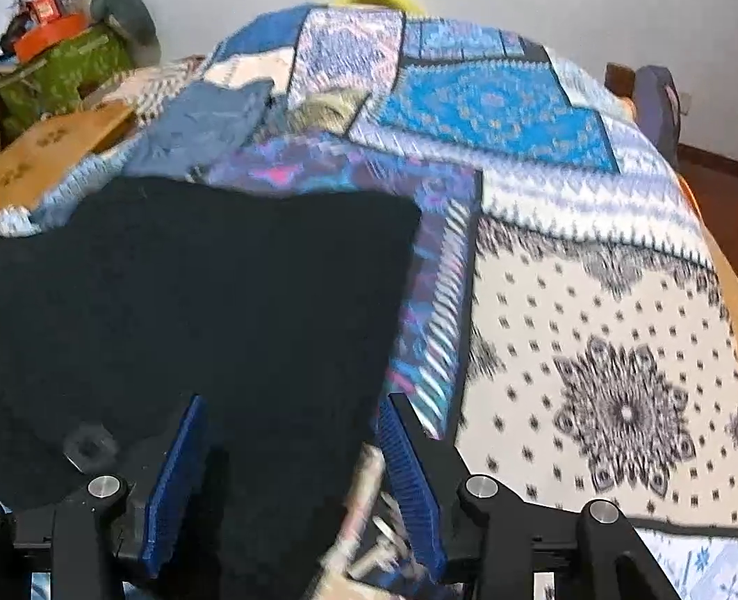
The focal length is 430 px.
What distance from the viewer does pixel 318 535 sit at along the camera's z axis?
4.78 inches

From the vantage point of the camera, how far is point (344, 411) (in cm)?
15.1

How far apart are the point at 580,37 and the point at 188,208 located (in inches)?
62.04

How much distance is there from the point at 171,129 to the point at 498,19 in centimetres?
126.7

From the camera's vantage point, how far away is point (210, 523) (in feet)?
0.374

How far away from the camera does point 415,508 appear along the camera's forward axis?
8.2 centimetres

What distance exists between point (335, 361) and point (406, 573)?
8.5 centimetres

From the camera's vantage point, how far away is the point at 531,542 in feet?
0.210

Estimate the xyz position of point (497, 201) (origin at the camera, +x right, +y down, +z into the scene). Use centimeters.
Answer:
(10.3, -7.7, 32.4)

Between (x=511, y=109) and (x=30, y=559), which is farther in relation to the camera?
(x=511, y=109)

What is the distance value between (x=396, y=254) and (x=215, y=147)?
32.2 centimetres

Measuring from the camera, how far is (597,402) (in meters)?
0.214

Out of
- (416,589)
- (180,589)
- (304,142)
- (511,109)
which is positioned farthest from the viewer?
(511,109)

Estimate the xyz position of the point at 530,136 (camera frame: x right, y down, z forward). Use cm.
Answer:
(17.4, -16.6, 40.3)

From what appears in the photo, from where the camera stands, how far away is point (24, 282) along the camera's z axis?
19.3 cm

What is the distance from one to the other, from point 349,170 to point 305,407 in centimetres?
21.9

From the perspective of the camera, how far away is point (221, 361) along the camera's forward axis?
16.2 centimetres

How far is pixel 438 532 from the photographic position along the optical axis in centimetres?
7.0

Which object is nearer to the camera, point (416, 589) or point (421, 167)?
point (416, 589)

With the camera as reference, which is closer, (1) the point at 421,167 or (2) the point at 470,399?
(2) the point at 470,399

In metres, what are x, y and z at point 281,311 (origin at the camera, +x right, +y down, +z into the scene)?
(-0.037, 0.005, 0.181)

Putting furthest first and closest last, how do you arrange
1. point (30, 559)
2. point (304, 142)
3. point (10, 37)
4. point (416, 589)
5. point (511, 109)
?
point (10, 37), point (511, 109), point (304, 142), point (416, 589), point (30, 559)

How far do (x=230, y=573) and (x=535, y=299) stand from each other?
23.2 centimetres
